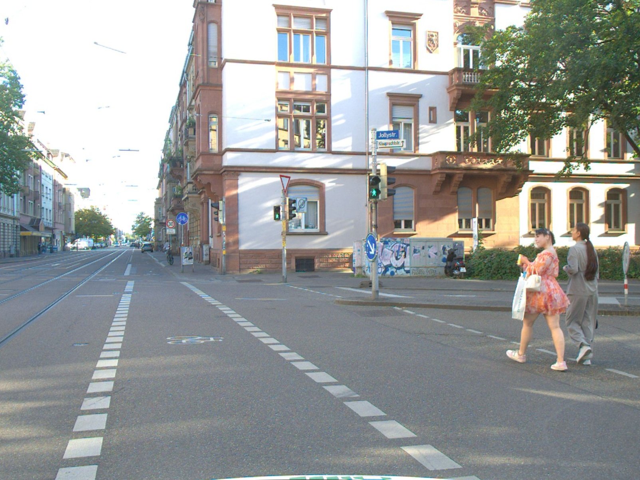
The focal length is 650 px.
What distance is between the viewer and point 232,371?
7.62m

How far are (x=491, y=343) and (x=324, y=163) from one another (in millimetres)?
22561

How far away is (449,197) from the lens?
33456 mm

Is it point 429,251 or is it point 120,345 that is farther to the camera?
point 429,251

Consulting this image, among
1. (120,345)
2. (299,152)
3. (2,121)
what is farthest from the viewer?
(2,121)

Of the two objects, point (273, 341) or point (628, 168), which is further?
point (628, 168)

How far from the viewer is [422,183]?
33.0 m

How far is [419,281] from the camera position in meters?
25.6

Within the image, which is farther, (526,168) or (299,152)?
(526,168)

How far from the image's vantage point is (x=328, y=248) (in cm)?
3178

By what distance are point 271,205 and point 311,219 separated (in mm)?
2347

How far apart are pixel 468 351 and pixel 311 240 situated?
22.7 m

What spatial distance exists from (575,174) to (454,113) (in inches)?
304

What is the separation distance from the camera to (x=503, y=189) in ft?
111

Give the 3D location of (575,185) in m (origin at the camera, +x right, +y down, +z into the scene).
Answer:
(14.00, -2.84, 35.67)

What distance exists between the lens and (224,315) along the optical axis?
520 inches

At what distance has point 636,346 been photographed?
9786mm

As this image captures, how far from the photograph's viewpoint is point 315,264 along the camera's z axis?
104 ft

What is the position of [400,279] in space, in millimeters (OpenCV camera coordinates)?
(3313, 1538, 26599)

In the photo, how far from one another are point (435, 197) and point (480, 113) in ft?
22.2

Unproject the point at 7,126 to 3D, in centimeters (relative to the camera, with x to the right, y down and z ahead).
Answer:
(-2578, -894, 5263)

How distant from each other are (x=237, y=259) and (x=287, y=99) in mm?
7828

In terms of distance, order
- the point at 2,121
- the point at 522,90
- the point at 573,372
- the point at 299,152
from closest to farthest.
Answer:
the point at 573,372 → the point at 522,90 → the point at 299,152 → the point at 2,121
